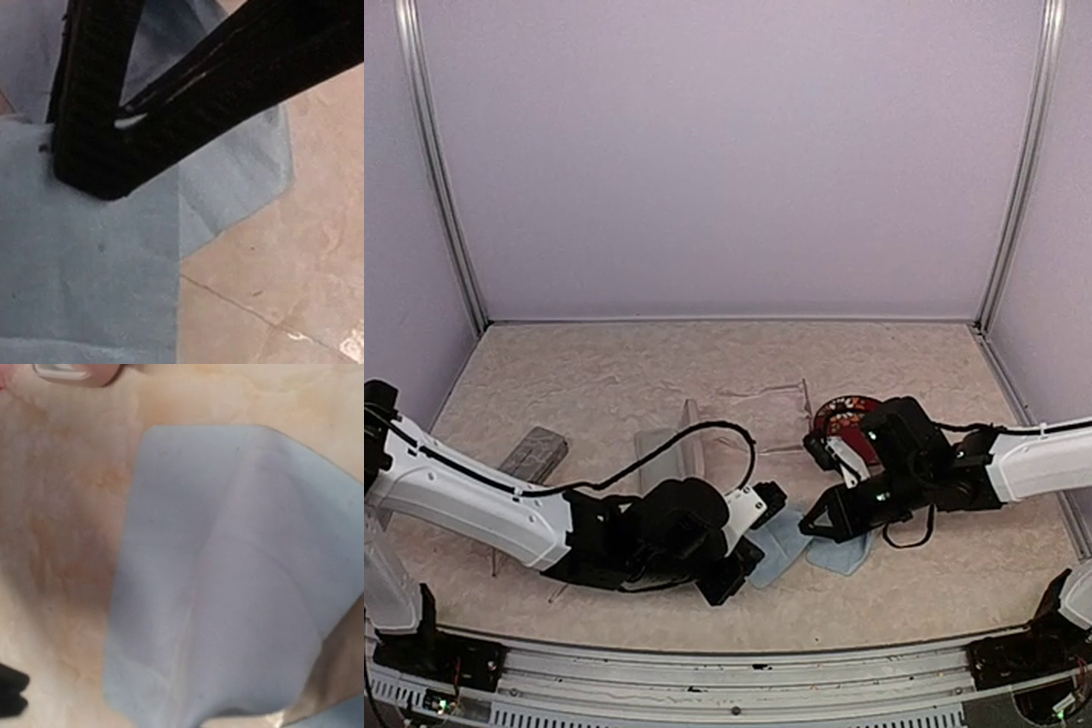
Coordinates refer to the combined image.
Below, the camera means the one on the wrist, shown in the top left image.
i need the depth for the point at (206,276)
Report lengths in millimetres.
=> 173 millimetres
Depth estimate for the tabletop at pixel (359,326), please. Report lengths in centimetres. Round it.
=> 17 centimetres
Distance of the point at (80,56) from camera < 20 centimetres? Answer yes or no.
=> yes
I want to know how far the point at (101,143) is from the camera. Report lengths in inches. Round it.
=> 4 inches
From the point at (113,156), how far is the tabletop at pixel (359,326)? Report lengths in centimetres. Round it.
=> 11 centimetres
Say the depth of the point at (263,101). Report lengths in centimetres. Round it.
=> 10 centimetres
